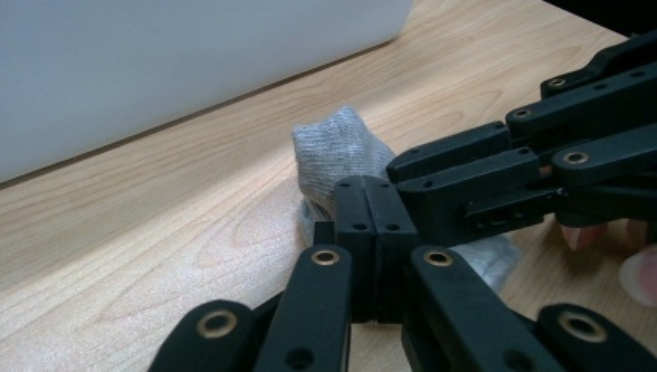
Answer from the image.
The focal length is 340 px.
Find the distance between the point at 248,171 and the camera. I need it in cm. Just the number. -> 14.9
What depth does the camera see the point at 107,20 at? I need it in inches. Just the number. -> 4.4
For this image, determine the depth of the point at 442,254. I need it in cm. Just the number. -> 6.7
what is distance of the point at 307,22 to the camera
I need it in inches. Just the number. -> 6.9
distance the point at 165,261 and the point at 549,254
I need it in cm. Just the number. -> 15.6
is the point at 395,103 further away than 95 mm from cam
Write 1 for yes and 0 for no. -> 1
